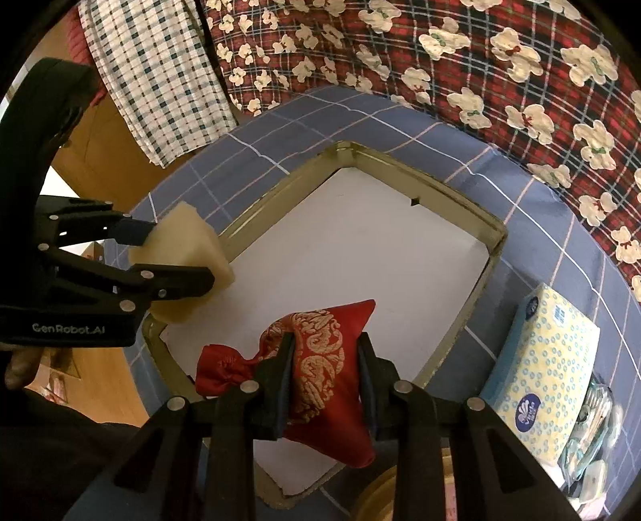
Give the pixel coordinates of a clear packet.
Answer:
(593, 425)

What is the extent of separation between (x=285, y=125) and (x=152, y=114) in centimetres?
69.0

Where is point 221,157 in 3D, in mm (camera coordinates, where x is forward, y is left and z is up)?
(347, 168, 195)

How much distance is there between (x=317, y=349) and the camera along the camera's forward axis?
3.88 inches

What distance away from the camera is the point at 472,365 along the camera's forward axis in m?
0.174

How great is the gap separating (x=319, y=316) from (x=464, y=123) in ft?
1.284

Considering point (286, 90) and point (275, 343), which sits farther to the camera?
point (286, 90)

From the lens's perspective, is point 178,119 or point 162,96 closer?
point 162,96

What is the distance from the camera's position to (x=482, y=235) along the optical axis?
201 millimetres

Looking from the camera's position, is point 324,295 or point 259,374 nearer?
point 259,374

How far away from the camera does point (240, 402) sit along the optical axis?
0.223 feet

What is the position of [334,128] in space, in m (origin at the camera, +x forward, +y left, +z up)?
(0.338, -0.017, 0.231)

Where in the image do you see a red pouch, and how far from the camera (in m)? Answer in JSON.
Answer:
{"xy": [321, 369], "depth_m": 0.092}

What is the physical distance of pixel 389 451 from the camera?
0.155m

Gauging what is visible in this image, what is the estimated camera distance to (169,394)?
0.637 feet

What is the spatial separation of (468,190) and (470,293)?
0.142m

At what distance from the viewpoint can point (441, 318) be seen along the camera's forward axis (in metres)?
0.188

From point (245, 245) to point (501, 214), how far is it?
297 mm

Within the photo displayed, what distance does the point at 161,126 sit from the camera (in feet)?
2.136
